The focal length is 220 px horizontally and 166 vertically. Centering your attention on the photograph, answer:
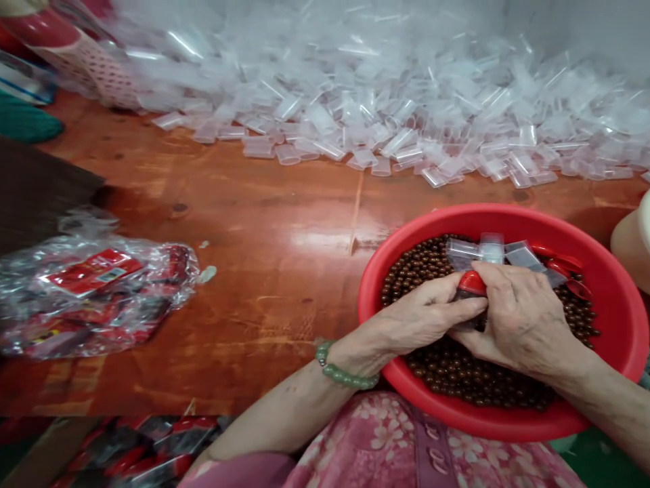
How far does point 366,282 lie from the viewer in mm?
246

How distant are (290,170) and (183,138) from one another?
23.8 cm

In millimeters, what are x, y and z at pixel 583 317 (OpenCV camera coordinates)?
(325, 129, 187)

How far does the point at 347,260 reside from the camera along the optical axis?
381 millimetres

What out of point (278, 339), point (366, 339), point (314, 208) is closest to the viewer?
point (366, 339)

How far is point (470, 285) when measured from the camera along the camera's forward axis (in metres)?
0.17

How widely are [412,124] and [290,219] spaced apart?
34.4 centimetres

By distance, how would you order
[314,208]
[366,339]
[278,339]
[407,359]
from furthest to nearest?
[314,208] → [278,339] → [407,359] → [366,339]

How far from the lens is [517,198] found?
0.34 meters

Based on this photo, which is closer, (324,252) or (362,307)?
(362,307)

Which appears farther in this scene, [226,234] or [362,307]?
[226,234]

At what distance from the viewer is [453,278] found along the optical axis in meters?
0.17

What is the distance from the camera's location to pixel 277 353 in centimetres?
35.9

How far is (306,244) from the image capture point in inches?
16.24

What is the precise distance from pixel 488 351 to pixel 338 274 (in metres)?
0.26

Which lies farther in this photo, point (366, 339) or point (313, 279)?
point (313, 279)

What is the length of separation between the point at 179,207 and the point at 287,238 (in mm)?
209

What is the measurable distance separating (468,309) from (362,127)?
0.48 m

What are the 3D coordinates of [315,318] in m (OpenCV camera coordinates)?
(-0.013, 0.151, 0.362)

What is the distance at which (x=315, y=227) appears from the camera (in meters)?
0.42

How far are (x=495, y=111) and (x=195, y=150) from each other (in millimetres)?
608

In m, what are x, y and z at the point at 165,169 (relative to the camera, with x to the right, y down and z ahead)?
(-0.275, -0.183, 0.542)

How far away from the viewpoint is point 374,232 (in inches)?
15.27
